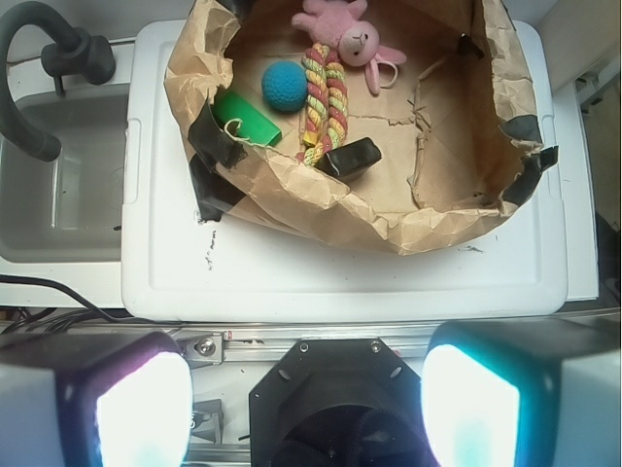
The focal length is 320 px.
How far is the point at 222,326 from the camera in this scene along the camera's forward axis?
0.29 meters

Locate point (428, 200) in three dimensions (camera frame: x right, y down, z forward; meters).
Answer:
(0.122, -0.034, 0.292)

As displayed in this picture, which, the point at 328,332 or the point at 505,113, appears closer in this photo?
the point at 505,113

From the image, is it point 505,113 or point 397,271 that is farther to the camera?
point 397,271

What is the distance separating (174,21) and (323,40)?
0.16 metres

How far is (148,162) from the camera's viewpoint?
0.30m

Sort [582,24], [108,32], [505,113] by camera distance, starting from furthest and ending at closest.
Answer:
1. [108,32]
2. [582,24]
3. [505,113]

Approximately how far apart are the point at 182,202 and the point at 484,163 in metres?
0.28

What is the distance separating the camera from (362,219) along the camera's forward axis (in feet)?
0.62

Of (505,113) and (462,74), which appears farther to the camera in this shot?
(462,74)

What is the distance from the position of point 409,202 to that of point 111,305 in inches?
11.55

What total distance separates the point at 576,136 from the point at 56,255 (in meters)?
0.54

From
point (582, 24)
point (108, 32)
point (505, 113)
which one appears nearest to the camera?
point (505, 113)

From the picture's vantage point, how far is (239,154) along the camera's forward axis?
19.2cm

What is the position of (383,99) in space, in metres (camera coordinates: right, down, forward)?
(0.085, -0.134, 0.306)

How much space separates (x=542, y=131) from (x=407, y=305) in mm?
221

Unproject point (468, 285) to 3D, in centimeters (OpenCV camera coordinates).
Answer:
(16.0, 4.4, 29.0)

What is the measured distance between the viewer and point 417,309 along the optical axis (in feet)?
0.94

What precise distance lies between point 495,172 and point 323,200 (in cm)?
18.2

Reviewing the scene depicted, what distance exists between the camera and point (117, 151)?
1.014 feet

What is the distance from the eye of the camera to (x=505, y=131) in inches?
7.76

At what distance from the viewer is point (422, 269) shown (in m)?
0.29

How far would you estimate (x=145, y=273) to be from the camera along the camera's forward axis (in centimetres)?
28.8
